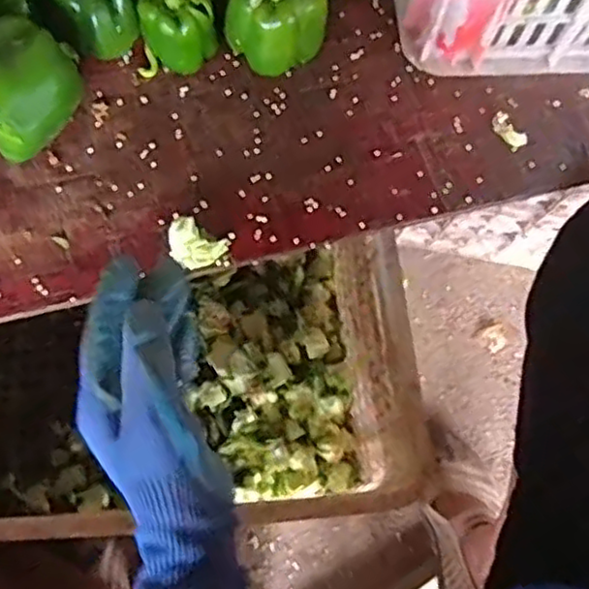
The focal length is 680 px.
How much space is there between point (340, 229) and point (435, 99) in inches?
5.66

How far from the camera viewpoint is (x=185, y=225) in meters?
0.52

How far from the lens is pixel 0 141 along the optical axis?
1.591 ft

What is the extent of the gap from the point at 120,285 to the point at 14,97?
20.0cm

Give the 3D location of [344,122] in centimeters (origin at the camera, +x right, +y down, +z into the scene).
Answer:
(4.1, -14.4, 56.4)

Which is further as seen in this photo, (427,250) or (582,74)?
(427,250)

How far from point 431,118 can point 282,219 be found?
155mm

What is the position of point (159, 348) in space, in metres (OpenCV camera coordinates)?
(-0.069, 0.027, 0.341)

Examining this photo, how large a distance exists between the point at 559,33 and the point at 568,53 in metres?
0.03

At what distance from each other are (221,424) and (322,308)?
19.2 centimetres

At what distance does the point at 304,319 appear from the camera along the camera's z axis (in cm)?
81.9

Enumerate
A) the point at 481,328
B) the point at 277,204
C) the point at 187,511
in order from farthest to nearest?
the point at 481,328
the point at 277,204
the point at 187,511

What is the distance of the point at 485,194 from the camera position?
555 millimetres

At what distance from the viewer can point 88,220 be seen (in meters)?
0.53

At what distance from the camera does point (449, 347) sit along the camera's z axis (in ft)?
2.91

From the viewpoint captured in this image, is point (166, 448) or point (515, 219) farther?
point (515, 219)

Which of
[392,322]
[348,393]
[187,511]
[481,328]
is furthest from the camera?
[481,328]

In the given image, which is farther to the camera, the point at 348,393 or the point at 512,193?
the point at 348,393

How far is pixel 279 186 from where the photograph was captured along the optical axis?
54.6 centimetres

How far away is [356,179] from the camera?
1.815 ft

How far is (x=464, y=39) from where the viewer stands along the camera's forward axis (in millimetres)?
546

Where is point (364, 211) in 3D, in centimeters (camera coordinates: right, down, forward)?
(5.6, -6.7, 54.5)

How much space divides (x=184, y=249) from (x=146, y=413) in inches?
8.07
